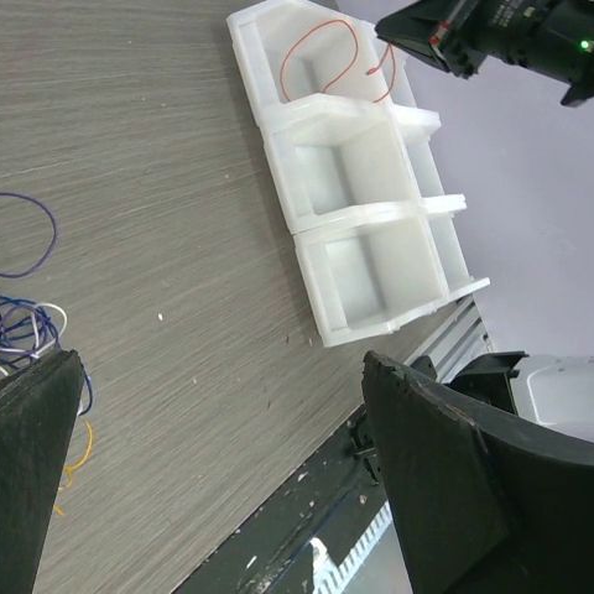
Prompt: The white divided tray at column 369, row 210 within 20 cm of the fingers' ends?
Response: no

